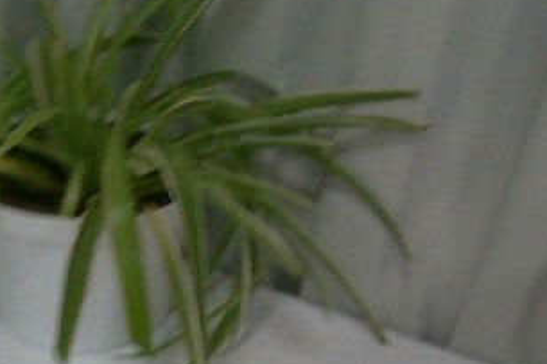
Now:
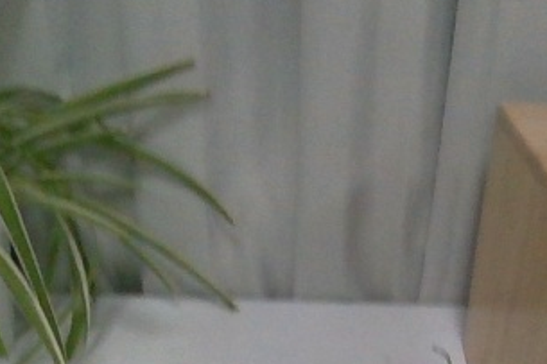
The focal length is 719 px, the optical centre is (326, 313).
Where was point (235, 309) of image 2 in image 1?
[385, 342]
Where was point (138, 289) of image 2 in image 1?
[296, 292]
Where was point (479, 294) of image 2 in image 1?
out of view
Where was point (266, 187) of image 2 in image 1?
[455, 234]
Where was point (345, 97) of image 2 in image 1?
out of view
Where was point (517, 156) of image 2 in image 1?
out of view
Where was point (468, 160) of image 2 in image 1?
out of view
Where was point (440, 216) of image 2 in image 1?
out of view
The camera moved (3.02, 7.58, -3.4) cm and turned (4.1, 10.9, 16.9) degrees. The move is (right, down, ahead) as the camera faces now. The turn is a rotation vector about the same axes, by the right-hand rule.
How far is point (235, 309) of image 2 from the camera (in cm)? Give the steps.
In image 1: (385, 342)
Lens distortion: small
Corrected for the turn = (385, 342) rotated by (-4.1, -10.9, -16.9) degrees = (263, 395)
Parallax in y = 395 − 309 = 86 px
Pixels from centre = 395 − 313 = 82 px
Depth = (focal length × move down − pixels from centre × move ahead) ÷ parallax = (719 × 7.58 − 82 × (-3.4)) ÷ 86 = (5450.02 − (-278.8)) ÷ 86 = 5728.82 ÷ 86 = 66.6 cm
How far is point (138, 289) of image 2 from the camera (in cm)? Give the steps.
In image 1: (296, 292)
Lens distortion: small
Corrected for the turn = (296, 292) rotated by (-4.1, -10.9, -16.9) degrees = (161, 373)
Parallax in y = 373 − 289 = 84 px
Pixels from centre = 373 − 313 = 60 px
Depth = (focal length × move down − pixels from centre × move ahead) ÷ parallax = (719 × 7.58 − 60 × (-3.4)) ÷ 84 = (5450.02 − (-204)) ÷ 84 = 5654.02 ÷ 84 = 67.3 cm
